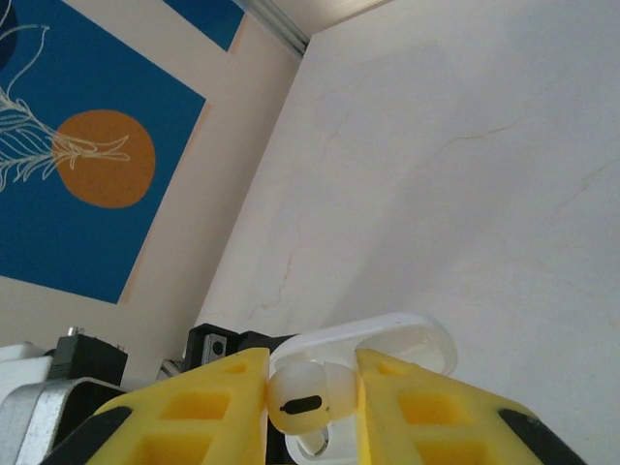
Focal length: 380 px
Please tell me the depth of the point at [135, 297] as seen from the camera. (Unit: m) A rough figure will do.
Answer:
0.68 metres.
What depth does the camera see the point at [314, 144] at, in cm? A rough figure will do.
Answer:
65 centimetres.
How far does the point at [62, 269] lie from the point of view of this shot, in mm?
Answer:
601 millimetres.
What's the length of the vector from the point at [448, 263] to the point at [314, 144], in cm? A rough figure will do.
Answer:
34 centimetres.
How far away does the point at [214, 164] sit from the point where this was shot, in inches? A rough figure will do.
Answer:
30 inches.
